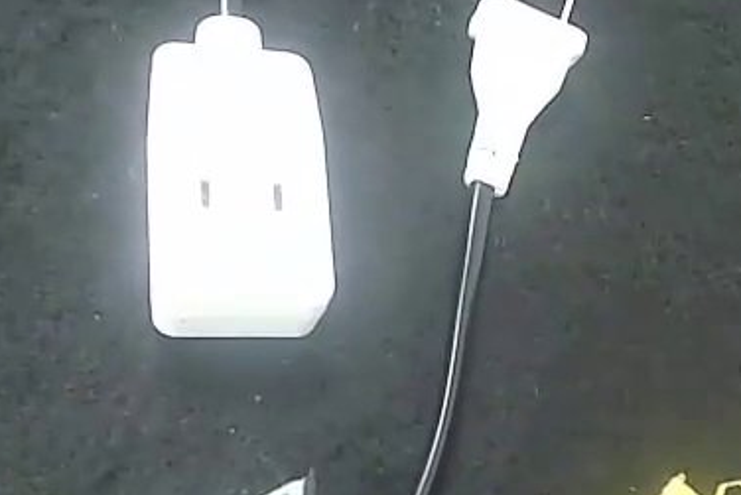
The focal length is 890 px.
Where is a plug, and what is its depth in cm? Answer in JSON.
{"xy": [527, 48], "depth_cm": 19.1}
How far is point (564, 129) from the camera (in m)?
0.205
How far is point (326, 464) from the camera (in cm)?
16.6
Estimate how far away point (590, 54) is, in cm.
21.4
